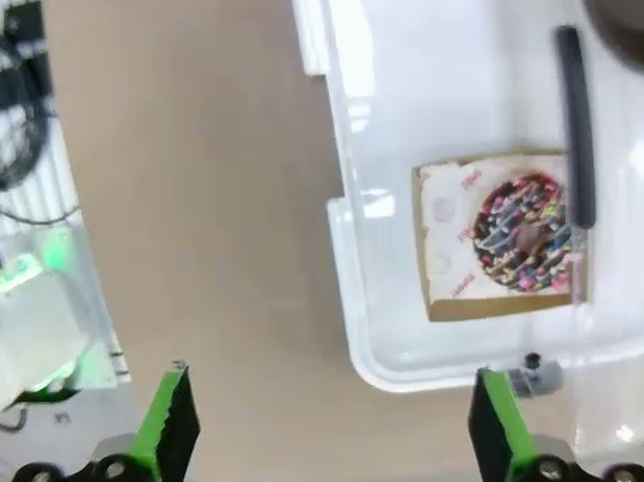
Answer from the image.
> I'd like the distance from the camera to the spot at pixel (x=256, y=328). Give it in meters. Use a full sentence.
The distance between the lens and the spot at pixel (x=256, y=328) is 0.468 m.
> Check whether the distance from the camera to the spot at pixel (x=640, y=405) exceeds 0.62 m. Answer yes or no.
no
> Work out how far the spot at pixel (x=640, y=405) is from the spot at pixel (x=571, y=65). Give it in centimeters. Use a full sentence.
The direct distance between the spot at pixel (x=640, y=405) and the spot at pixel (x=571, y=65) works out to 41.2 cm.
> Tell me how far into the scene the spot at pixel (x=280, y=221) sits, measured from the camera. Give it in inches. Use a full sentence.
Looking through the camera, the spot at pixel (x=280, y=221) is about 17.3 in away.
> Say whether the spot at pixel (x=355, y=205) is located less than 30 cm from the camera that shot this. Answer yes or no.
no
